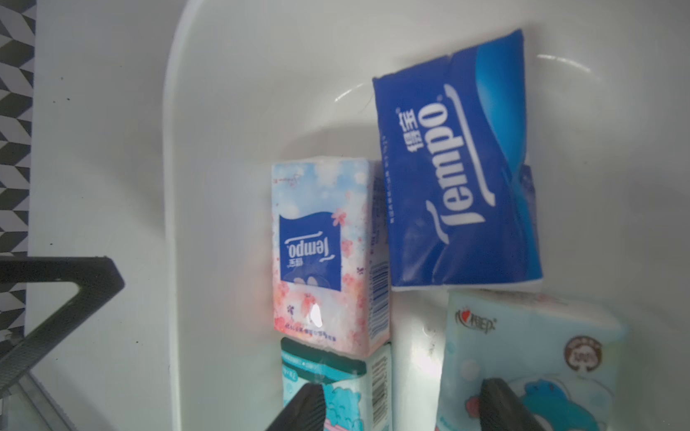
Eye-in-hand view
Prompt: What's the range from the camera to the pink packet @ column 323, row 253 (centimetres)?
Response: 11.0

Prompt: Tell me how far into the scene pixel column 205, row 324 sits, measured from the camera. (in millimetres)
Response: 114

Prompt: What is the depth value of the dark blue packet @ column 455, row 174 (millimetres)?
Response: 83

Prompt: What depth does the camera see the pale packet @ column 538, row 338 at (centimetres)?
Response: 7.6

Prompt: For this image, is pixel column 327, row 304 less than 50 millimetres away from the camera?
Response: No

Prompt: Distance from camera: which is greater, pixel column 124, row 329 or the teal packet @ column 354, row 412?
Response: pixel column 124, row 329

